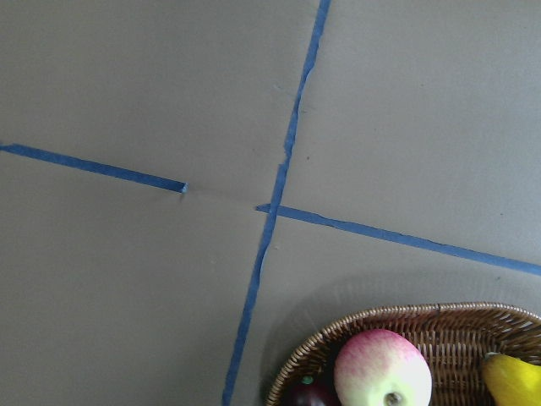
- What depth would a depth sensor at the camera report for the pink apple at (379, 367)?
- 0.324 metres
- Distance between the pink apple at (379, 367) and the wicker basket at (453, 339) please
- 0.105 metres
